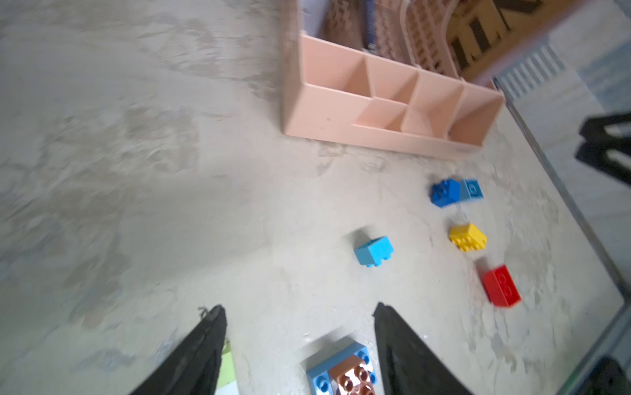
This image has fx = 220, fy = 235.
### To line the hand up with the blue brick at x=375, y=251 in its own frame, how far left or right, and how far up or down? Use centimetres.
7.9 right / 8.0 down

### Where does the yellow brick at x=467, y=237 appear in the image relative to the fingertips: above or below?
Above

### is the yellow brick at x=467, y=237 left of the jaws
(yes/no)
No

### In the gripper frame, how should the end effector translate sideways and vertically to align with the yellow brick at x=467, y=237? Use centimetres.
22.7 right / 10.4 down

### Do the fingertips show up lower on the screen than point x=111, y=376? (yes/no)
No

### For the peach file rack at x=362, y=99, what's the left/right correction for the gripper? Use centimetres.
6.1 right

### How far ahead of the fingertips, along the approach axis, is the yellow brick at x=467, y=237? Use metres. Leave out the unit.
0.184

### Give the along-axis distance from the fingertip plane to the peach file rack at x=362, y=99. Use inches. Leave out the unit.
7.4

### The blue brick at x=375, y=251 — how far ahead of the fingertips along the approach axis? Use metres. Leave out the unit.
0.131

